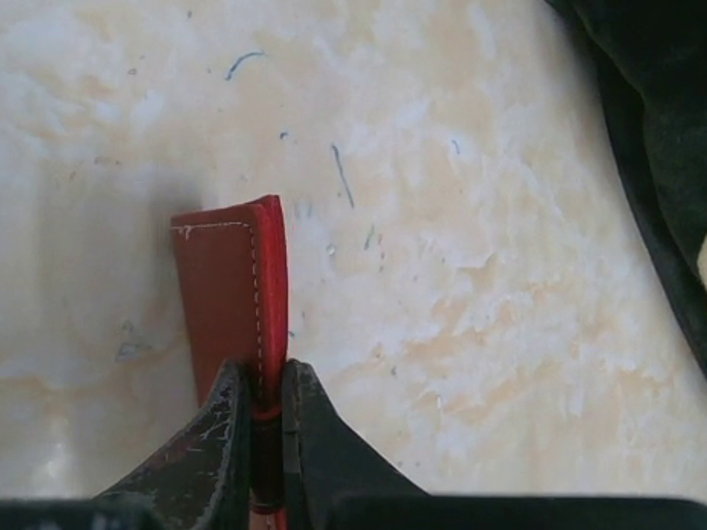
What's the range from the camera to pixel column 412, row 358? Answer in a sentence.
Seen from the camera, pixel column 412, row 358 lies at a depth of 10.6 in.
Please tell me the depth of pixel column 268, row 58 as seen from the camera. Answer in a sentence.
Pixel column 268, row 58 is at a depth of 8.9 in.
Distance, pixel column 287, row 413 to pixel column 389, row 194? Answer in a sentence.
The estimated distance from pixel column 389, row 194 to pixel column 287, row 413 is 6.5 in.
